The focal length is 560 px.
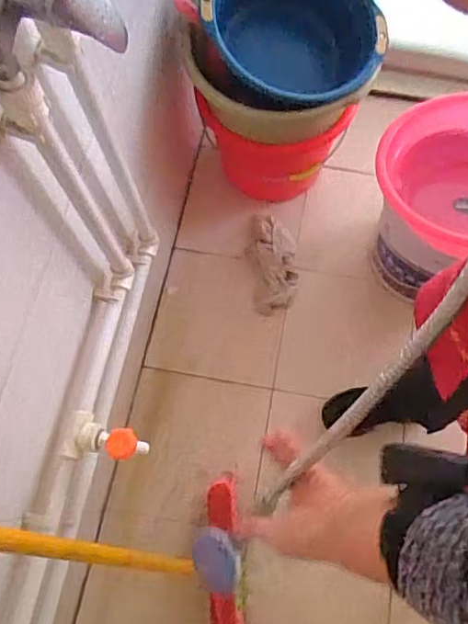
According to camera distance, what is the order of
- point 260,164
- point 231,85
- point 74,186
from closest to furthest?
1. point 74,186
2. point 231,85
3. point 260,164

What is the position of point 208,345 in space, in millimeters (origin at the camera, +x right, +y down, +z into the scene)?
(-58, 74, 1336)

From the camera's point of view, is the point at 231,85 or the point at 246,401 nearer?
the point at 231,85

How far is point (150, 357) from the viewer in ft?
4.304

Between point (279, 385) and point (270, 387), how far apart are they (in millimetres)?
20

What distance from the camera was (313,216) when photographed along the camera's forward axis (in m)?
1.415

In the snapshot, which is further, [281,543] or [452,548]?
[281,543]

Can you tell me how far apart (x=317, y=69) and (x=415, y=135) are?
24.5 cm

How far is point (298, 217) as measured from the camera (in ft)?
4.618

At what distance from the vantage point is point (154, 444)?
124.1cm

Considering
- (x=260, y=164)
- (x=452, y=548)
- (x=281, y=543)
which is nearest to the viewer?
(x=452, y=548)

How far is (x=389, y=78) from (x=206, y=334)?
893 millimetres

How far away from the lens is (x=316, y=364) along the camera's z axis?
1.316 m

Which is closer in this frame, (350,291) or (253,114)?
(253,114)

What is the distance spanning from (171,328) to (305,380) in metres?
0.337

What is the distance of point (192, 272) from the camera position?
1.378 meters

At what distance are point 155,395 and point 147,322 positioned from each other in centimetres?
17.4

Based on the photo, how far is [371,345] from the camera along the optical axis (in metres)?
1.316

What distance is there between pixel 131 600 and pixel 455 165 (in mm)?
1123

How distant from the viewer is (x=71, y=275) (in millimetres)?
858

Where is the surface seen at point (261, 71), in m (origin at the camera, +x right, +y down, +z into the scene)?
(0.056, -0.487, 1.089)

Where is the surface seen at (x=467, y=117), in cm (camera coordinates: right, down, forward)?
(47.0, -39.3, 106.6)

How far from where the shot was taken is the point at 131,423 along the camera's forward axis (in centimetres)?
125.2
